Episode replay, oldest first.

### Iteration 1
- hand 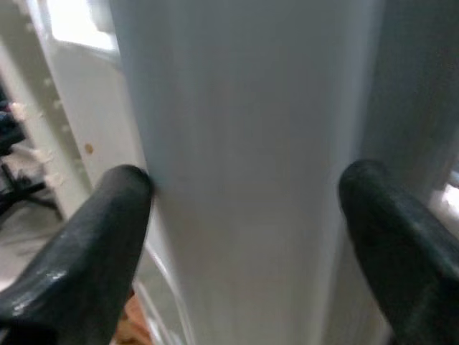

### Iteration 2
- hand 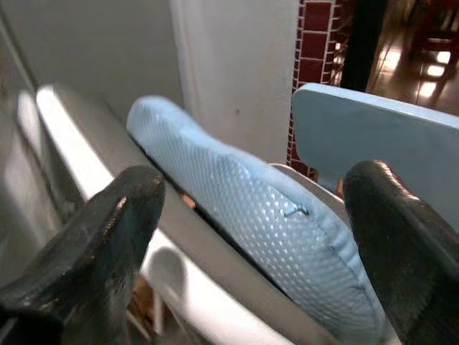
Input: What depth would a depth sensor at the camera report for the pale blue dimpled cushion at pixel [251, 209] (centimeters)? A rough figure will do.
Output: 23 cm
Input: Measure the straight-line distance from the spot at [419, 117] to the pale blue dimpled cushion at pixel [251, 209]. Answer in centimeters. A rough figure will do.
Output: 31 cm
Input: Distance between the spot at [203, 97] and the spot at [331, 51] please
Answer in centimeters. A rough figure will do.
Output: 40 cm
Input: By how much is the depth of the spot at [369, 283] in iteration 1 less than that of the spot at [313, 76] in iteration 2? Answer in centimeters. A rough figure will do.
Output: 52 cm
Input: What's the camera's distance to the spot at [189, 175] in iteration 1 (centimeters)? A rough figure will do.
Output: 10 cm
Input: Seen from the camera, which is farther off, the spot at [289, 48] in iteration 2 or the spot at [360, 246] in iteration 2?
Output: The spot at [289, 48] in iteration 2
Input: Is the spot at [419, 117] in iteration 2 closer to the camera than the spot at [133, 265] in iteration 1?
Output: No
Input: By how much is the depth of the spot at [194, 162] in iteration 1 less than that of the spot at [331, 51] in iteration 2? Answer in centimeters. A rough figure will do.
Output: 46 cm
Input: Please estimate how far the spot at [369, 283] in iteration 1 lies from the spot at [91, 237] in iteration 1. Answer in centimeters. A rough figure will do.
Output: 8 cm
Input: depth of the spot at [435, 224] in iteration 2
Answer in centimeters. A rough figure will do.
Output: 6 cm
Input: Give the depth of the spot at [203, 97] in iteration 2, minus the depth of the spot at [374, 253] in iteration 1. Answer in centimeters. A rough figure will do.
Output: 78 cm
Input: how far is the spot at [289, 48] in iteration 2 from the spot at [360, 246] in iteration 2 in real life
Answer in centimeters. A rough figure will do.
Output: 60 cm
